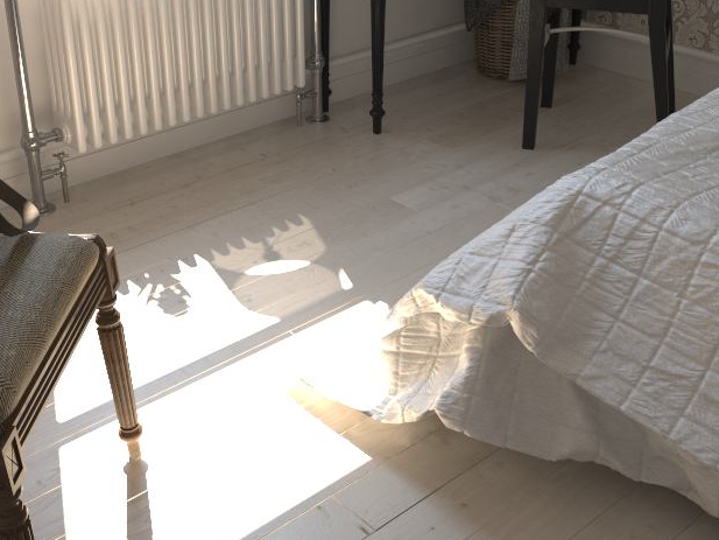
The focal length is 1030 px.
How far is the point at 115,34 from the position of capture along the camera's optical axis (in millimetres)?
2645

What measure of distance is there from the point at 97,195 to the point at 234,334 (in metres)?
0.83

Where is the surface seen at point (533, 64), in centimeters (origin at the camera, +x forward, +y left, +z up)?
(300, -51, 60)

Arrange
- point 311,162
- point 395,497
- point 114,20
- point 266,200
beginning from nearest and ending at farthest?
point 395,497 < point 114,20 < point 266,200 < point 311,162

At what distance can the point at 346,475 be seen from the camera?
187 cm

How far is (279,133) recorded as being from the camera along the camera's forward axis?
3.25 m

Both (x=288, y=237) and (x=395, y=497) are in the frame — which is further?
(x=288, y=237)

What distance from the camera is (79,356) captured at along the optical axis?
2.18 m

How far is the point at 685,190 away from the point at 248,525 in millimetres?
916

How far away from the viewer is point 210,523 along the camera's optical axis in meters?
1.77

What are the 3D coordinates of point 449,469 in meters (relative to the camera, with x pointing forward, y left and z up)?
(1.88, -0.16, -0.35)

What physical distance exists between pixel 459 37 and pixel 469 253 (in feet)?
7.03

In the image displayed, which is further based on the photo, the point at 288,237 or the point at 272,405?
the point at 288,237

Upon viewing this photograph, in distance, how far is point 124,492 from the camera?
1827mm

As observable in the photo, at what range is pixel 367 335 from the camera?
2.15 meters

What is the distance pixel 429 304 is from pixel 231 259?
0.80 metres

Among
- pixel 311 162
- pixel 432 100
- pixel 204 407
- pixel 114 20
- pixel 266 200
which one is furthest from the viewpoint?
pixel 432 100

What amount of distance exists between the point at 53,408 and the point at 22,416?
0.69m

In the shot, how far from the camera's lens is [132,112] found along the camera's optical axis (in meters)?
2.82

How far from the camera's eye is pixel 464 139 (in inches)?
126

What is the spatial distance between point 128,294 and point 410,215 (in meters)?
0.79

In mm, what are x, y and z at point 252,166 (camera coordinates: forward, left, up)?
(3029, 318, 307)

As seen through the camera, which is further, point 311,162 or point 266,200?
point 311,162
